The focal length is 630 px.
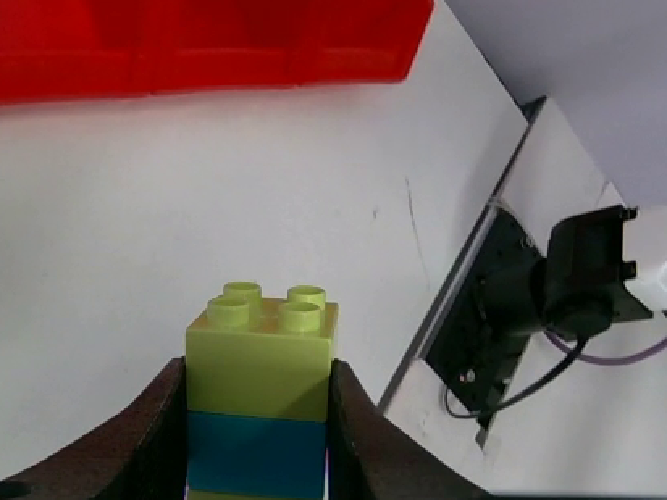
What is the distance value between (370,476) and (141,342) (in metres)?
0.31

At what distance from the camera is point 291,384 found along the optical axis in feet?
0.42

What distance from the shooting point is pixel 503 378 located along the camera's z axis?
0.57 meters

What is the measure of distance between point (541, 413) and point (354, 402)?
0.55m

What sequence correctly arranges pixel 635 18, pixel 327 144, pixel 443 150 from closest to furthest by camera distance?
pixel 327 144 < pixel 443 150 < pixel 635 18

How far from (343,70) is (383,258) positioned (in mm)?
150

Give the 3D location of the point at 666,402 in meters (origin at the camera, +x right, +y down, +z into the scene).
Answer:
(0.397, 0.184, 0.770)

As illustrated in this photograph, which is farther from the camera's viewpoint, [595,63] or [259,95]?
[595,63]

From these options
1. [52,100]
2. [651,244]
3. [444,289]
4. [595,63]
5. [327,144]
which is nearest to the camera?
[52,100]

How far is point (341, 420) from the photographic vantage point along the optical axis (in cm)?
10.7

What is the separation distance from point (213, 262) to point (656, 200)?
0.58 metres

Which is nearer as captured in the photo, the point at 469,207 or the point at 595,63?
the point at 469,207

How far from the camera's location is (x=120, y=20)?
1.220ft

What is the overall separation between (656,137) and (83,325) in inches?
25.07

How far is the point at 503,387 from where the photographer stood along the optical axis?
56.8 cm

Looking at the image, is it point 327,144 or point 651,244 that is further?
point 327,144

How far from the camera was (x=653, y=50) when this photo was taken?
2.162ft

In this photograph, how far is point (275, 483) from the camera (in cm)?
13.3

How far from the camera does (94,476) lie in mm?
78

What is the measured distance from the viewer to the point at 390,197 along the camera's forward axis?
0.54 meters

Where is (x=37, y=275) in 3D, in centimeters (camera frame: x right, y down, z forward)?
(-16.5, 1.4, 34.0)

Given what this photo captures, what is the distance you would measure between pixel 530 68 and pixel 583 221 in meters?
0.29

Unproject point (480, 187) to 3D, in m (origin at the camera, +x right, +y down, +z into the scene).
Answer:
(0.141, -0.059, 0.629)
